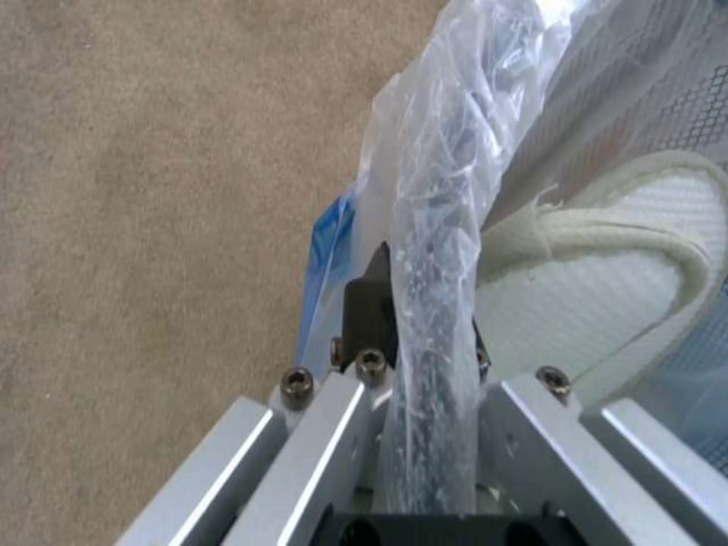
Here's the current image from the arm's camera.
- Along the viewing direction, how far away is the spot at pixel (x=271, y=206) in cm?
= 46.4
- Along the viewing direction, how far away is the spot at pixel (x=197, y=522) in cm?
= 6.2
- Along the viewing direction, how far away is the crinkly liner bag seen at (x=436, y=249) in cm?
= 9.9
